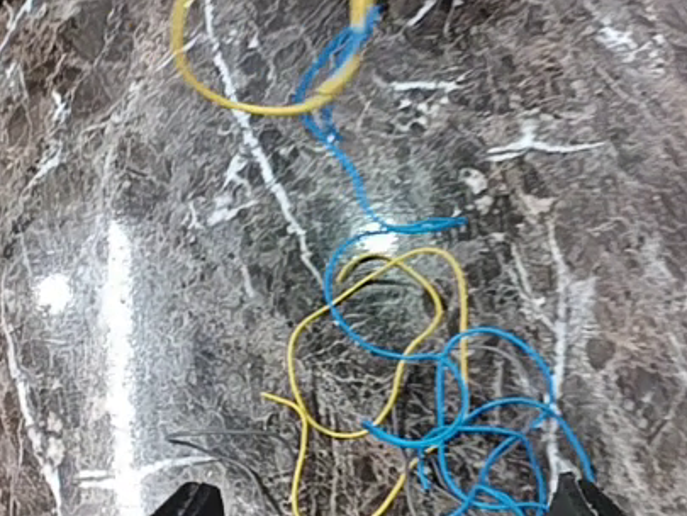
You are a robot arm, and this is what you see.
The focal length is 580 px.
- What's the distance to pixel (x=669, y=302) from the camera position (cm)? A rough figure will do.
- 27 cm
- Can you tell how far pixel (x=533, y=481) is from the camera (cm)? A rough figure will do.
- 24 cm
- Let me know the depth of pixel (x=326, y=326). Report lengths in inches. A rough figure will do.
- 11 in
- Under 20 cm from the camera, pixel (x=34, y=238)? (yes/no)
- no
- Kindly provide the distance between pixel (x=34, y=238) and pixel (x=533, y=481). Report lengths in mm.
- 290 mm
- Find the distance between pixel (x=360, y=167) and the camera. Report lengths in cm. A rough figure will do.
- 31 cm
